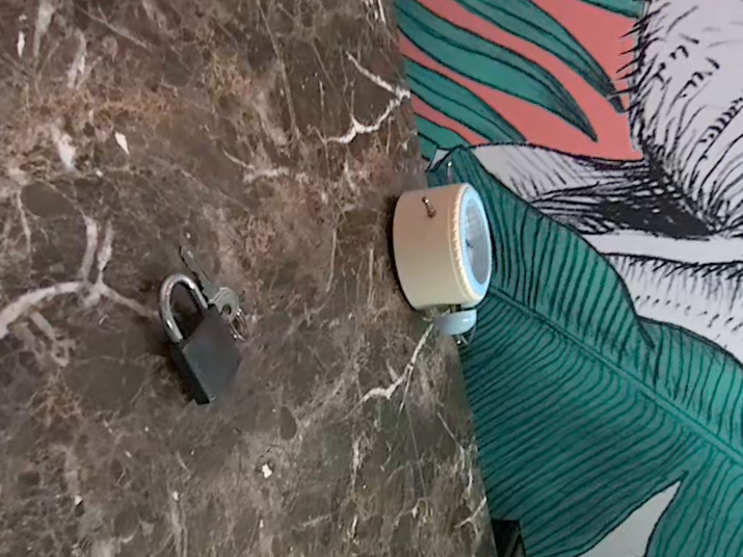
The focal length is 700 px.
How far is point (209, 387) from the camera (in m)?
0.30
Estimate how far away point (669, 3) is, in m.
0.56
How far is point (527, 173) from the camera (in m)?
0.64
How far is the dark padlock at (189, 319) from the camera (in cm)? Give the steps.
Physical size ≈ 5.0 cm
Opposite edges: (166, 279), (227, 387)
Size in the image = √((227 − 166)² + (387 − 279)²) = 124 px
Depth = focal length × physical size ÷ size in the image = 700 × 5.0 ÷ 124 = 28.2 cm
